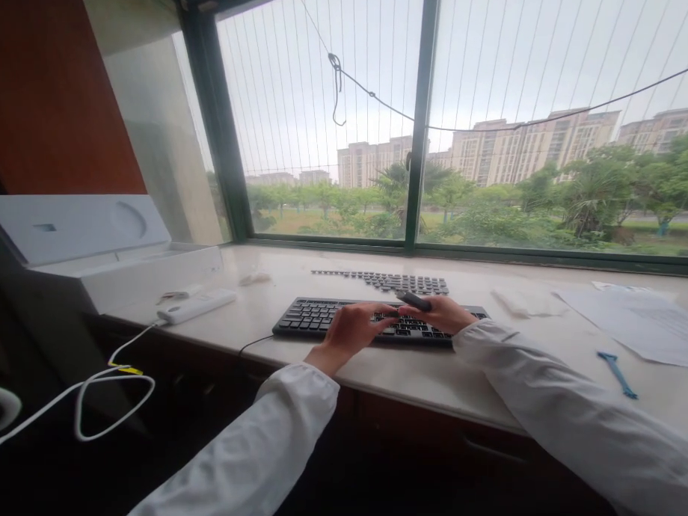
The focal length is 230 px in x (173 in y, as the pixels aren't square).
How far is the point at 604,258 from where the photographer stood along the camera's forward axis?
780 millimetres

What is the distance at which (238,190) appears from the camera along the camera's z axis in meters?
1.22

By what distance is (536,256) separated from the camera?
0.85 metres

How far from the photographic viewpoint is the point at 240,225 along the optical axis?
1.31m

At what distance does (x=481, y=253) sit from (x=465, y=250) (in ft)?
0.20

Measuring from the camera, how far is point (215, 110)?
1.04m

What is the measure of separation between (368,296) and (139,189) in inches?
35.86

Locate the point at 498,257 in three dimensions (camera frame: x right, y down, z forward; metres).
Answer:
(0.609, -0.001, 0.878)

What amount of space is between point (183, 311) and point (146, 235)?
0.48 m

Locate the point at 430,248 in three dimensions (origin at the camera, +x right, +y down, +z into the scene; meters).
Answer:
(0.364, -0.054, 0.941)

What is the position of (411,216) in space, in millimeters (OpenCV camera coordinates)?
(276, -223, 915)

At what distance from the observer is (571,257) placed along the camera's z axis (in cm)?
82.3

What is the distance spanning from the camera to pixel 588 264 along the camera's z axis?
78.8 centimetres

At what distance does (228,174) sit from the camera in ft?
3.91

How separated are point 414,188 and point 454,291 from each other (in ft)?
1.79

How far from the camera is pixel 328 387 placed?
0.29 metres
